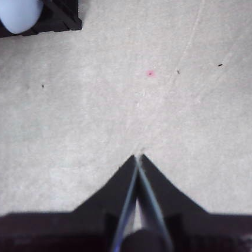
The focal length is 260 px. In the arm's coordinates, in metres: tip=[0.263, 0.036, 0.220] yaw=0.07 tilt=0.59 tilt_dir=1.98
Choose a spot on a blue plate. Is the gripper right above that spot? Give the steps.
Blue plate: at (14, 0)
Where the gripper would land: (173, 160)
Offset right in the picture ≈ -0.146 m
Offset up in the picture ≈ 0.157 m
Picture right, in the arm's axes = (cos(yaw), sin(yaw)) = (cos(0.07), sin(0.07)) = (0.998, 0.070)
Picture up, in the arm's axes = (-sin(yaw), cos(yaw)) = (-0.070, 0.998)
Move = offset right × picture right + offset up × picture up = -0.146 × (0.998, 0.070) + 0.157 × (-0.070, 0.998) = (-0.157, 0.146) m
Target = tip + move = (0.263, 0.036) + (-0.157, 0.146) = (0.106, 0.182) m
Length of the move = √((-0.157)² + 0.146²) = 0.214 m
Lined up (within 0.02 m)? 0.214 ≥ 0.02, so no
